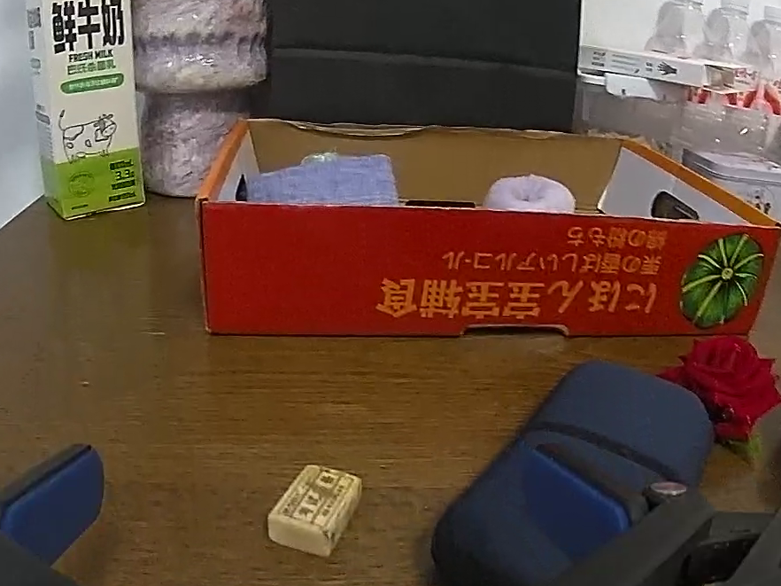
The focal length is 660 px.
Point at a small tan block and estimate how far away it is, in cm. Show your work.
Position in the image: (315, 510)
Edge pixels: (284, 493), (347, 526)
Span in pixels = sqrt((347 - 284)**2 + (526 - 493)**2) = 71 px
Physical span ~ 2.4 cm
Depth = focal length * physical span / span in pixels = 660 * 2.4 / 71 = 22.3 cm
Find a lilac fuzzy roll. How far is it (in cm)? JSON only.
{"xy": [527, 191], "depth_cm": 39.5}
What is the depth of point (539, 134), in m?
0.51
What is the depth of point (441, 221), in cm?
30.7
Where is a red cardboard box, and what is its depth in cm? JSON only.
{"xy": [487, 276], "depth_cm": 32.1}
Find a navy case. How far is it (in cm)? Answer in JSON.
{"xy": [582, 477], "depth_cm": 11.6}
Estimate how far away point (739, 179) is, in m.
0.51
